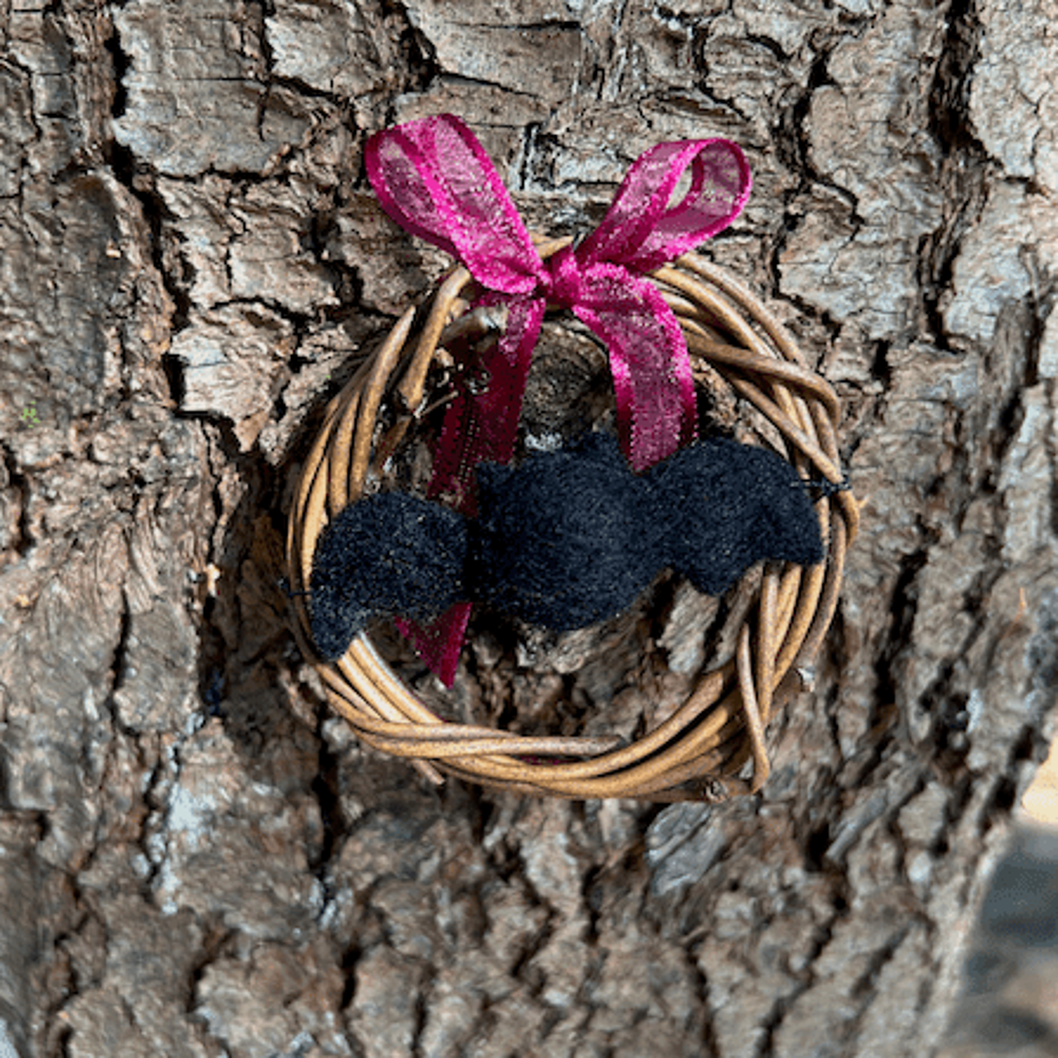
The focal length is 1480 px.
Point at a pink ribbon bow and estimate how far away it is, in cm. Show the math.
Pixel: (570, 279)
Endpoints: (452, 681), (645, 152)
Span in the image = sqrt((645 - 452)^2 + (681 - 152)^2) = 563 px
Real span ≈ 9.0 cm
Distance = focal length * real span / span in the image = 1480 * 9.0 / 563 = 23.7 cm
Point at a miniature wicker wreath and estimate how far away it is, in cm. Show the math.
Pixel: (723, 690)
Endpoints: (294, 601), (856, 530)
Span in the image = sqrt((856 - 294)^2 + (601 - 530)^2) = 566 px
Real span ≈ 9.1 cm
Distance = focal length * real span / span in the image = 1480 * 9.1 / 566 = 23.8 cm
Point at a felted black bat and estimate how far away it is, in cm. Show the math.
Pixel: (560, 539)
Endpoints: (310, 582), (811, 501)
Span in the image = sqrt((811 - 310)^2 + (582 - 501)^2) = 508 px
Real span ≈ 7.9 cm
Distance = focal length * real span / span in the image = 1480 * 7.9 / 508 = 23.0 cm
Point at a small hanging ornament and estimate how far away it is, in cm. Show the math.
Pixel: (577, 490)
Endpoints: (459, 121), (577, 797)
Span in the image = sqrt((577 - 459)^2 + (797 - 121)^2) = 686 px
Real span ≈ 10.9 cm
Distance = focal length * real span / span in the image = 1480 * 10.9 / 686 = 23.5 cm
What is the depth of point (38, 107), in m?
0.238
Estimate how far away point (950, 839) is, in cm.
29.1
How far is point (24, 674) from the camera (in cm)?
26.9
